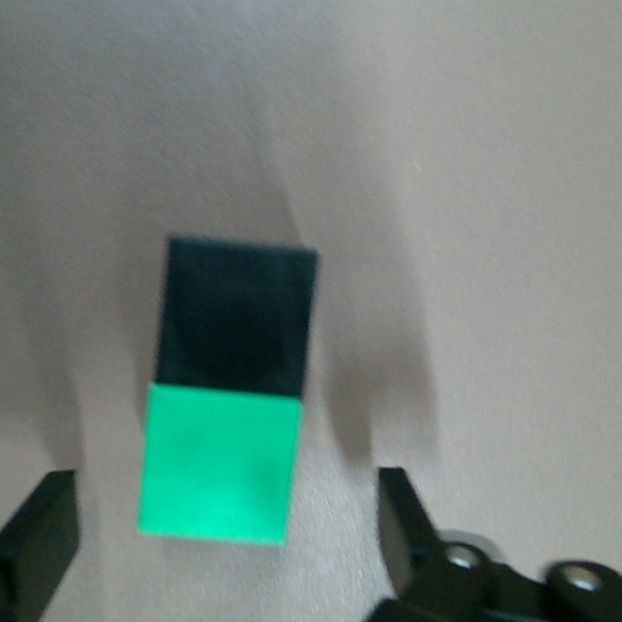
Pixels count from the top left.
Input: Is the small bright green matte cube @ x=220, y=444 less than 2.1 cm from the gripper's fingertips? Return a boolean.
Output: False
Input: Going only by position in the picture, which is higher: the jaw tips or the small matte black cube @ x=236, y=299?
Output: The small matte black cube @ x=236, y=299.
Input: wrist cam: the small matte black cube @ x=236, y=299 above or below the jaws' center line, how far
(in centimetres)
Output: Up by 5.9 cm.
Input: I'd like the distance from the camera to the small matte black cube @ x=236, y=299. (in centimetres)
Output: 12.2 cm.
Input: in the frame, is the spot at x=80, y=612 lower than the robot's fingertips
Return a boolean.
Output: True.
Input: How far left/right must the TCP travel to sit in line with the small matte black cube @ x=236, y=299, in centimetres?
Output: Right by 0.5 cm.
